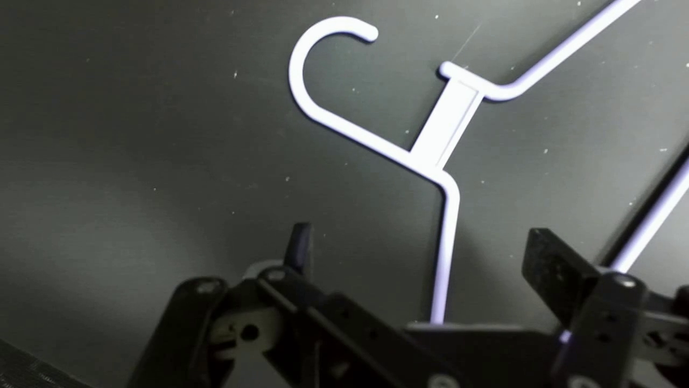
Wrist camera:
Question: Distance of the spot at 457,313 from the lens?
Answer: 8.6 in

Question: Find the black table. Give the pixel, then the depth in inches. If something is missing from the image, reply "unknown".
Answer: 108,135, 8.8 in

Question: Next: the spot at 275,292 or the spot at 270,89, which is closer to the camera?
Answer: the spot at 275,292

